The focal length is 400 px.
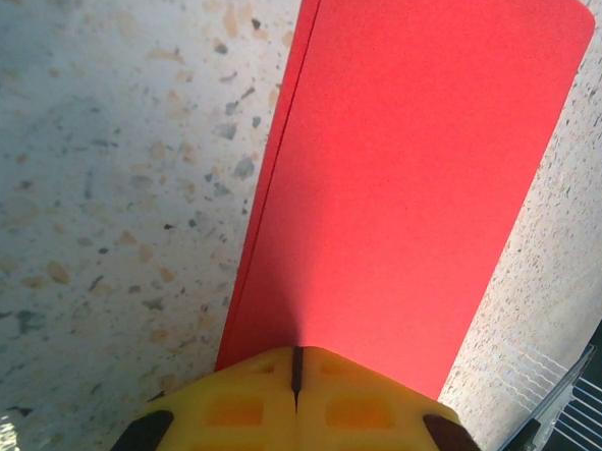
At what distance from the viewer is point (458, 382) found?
0.199 meters

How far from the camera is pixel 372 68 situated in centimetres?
7.2

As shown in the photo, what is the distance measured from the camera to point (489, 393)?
0.260 metres

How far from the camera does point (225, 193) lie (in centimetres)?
6.3

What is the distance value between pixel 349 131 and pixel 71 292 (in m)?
0.053

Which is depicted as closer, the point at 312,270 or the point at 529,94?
the point at 312,270

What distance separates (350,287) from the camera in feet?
0.315

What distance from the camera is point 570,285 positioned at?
0.939 ft

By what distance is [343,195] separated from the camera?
8.1 centimetres

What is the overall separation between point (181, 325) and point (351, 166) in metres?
0.044

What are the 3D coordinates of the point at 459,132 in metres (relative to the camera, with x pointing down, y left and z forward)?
(-0.023, -0.040, 0.100)

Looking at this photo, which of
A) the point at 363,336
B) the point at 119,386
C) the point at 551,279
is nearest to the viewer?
the point at 119,386

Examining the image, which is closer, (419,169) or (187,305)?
(187,305)

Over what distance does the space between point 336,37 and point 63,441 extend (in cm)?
7.9

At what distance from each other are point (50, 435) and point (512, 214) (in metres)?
0.148

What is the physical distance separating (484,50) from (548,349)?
0.336 metres

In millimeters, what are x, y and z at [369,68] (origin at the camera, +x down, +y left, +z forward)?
(-28, -12, 72)

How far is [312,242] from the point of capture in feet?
0.264

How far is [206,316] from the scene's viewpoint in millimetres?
71

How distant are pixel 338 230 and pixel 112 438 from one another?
5.7 centimetres

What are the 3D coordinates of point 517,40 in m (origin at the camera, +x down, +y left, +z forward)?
(-0.047, -0.055, 0.100)

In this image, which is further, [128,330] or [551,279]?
[551,279]

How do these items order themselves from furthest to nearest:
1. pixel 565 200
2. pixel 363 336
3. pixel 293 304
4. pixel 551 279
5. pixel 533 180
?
pixel 551 279, pixel 565 200, pixel 533 180, pixel 363 336, pixel 293 304
